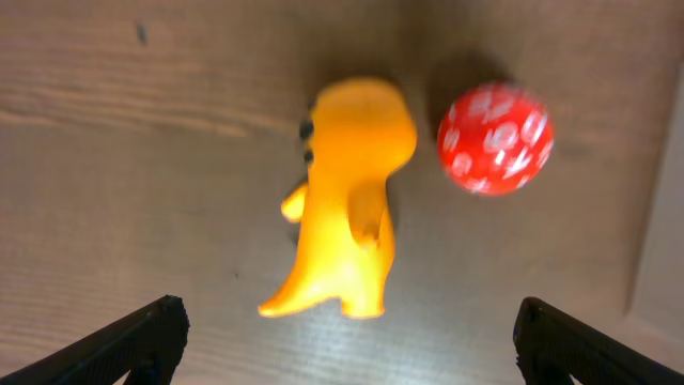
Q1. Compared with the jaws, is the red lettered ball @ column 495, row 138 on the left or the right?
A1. right

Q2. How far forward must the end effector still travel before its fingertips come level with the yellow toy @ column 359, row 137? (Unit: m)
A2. approx. 0.11 meters

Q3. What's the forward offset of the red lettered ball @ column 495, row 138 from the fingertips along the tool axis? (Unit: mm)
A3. approx. 105 millimeters

